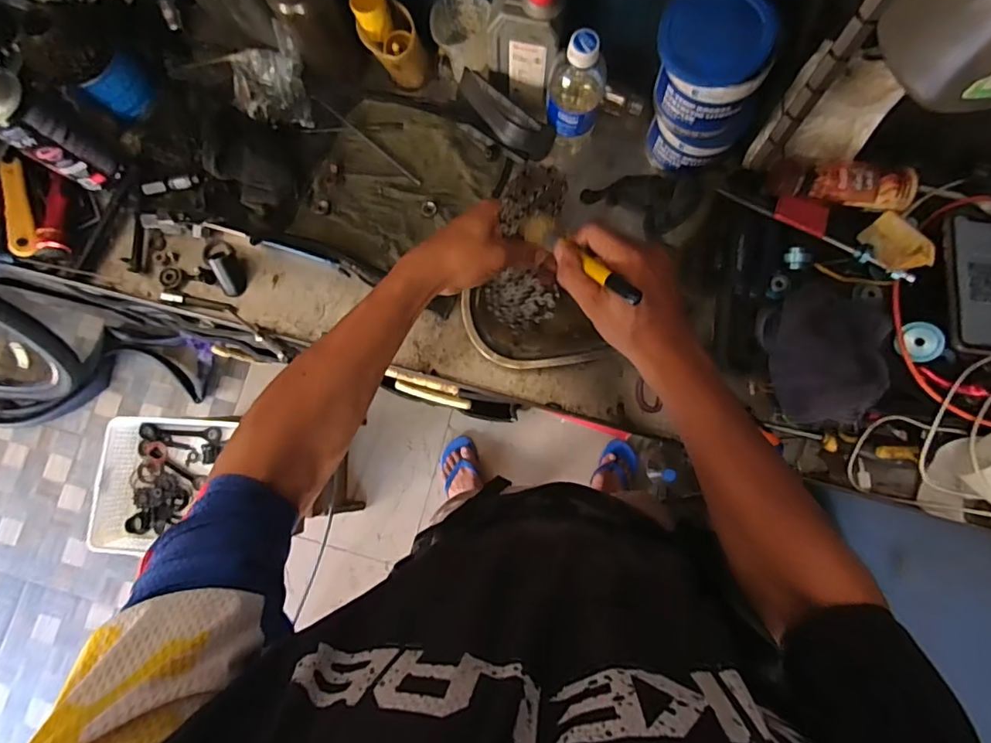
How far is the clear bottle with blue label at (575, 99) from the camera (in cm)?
59.5
